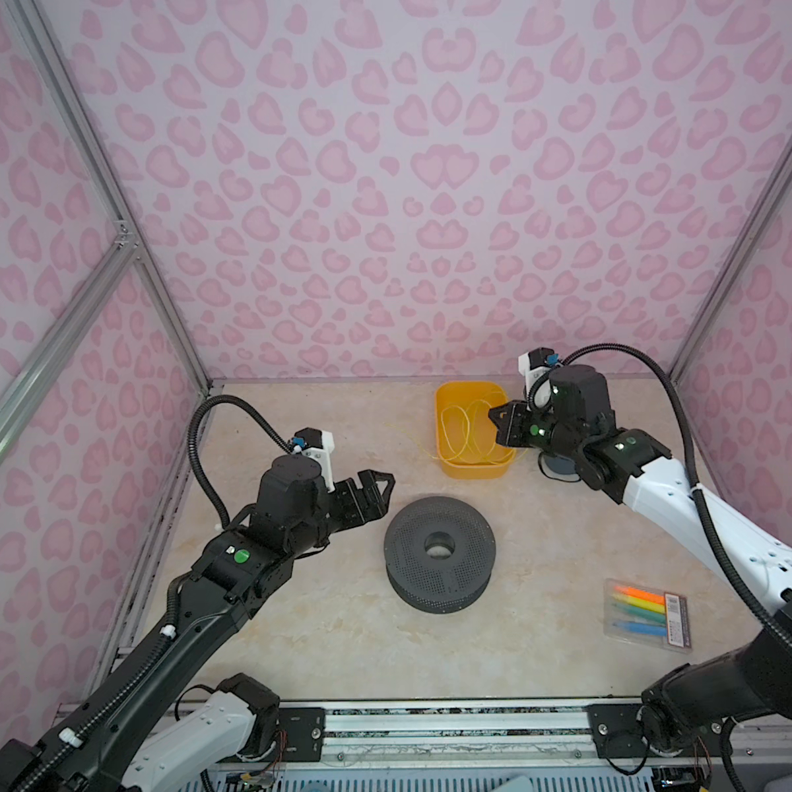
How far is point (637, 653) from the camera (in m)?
0.834
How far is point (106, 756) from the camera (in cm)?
39.7
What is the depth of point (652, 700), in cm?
67.1
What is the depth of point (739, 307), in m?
1.032
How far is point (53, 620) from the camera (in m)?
0.768
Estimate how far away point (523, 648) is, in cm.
83.1
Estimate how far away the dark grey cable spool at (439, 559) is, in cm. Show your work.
Endpoints: (439, 505), (439, 613)
Physical size ≈ 19.0 cm
Size in pixels = 613 - 505 = 108 px
Focal length ≈ 490 px
Depth = focal length * physical size / size in pixels = 490 * 19.0 / 108 = 86.2 cm
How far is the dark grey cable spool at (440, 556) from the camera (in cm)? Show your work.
Endpoints: (384, 556), (495, 556)
Physical size ≈ 19.5 cm
Size in pixels = 495 - 384 = 111 px
Depth = focal length * physical size / size in pixels = 490 * 19.5 / 111 = 86.1 cm
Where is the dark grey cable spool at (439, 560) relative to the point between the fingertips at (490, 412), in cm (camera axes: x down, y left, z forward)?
25.6, 8.0, 5.5
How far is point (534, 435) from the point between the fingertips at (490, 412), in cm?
13.0
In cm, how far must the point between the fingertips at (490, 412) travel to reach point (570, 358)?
16.4
